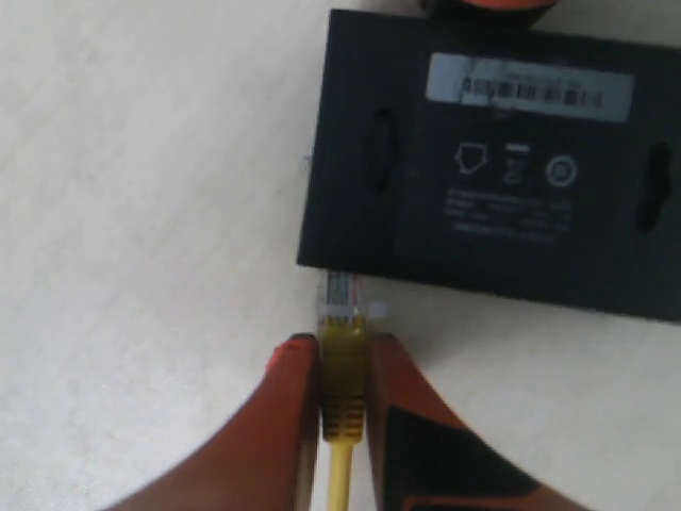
Which is closer: the black box at <500, 181>, the surface at <68, 297>?
the black box at <500, 181>
If I drew a straight line from the black box at <500, 181> to the surface at <62, 96>, how long would it be?
107 mm
Next: the surface at <213, 177> or the surface at <553, 178>, which is closer to the camera?
the surface at <553, 178>
